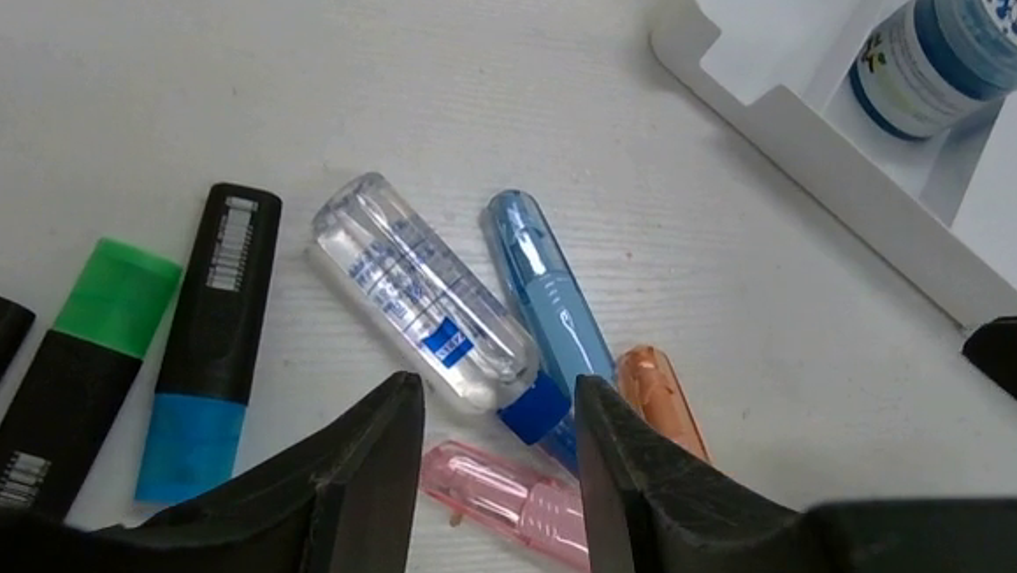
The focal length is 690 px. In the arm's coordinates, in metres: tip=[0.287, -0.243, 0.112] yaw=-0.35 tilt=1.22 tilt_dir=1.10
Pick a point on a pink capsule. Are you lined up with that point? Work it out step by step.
Pink capsule: pixel (512, 508)
Spot straight below the gripper: (414, 441)
Gap right in the image ≈ 0.033 m
Gap up in the image ≈ -0.023 m
Image right, in the arm's axes = (cos(yaw), sin(yaw)) = (cos(-0.35), sin(-0.35)) = (0.939, -0.343)
Image up, in the arm's axes = (-sin(yaw), cos(yaw)) = (0.343, 0.939)
Move = gap right × image right + gap up × image up = 0.033 × (0.939, -0.343) + (-0.023) × (0.343, 0.939) = (0.023, -0.033) m
Target = tip + move = (0.287, -0.243) + (0.023, -0.033) = (0.310, -0.276) m
Length of the move = √(0.023² + (-0.033)²) = 0.040 m
Lined up (within 0.02 m)? 0.040 ≥ 0.02, so no
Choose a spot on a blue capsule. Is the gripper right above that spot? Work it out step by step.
Blue capsule: pixel (547, 303)
Spot straight below the gripper: (414, 441)
Gap right in the image ≈ 0.044 m
Gap up in the image ≈ 0.050 m
Image right, in the arm's axes = (cos(yaw), sin(yaw)) = (cos(-0.35), sin(-0.35)) = (0.939, -0.343)
Image up, in the arm's axes = (-sin(yaw), cos(yaw)) = (0.343, 0.939)
Move = gap right × image right + gap up × image up = 0.044 × (0.939, -0.343) + 0.050 × (0.343, 0.939) = (0.058, 0.032) m
Target = tip + move = (0.287, -0.243) + (0.058, 0.032) = (0.345, -0.211) m
Length of the move = √(0.058² + 0.032²) = 0.066 m
Lined up (within 0.02 m)? 0.066 ≥ 0.02, so no
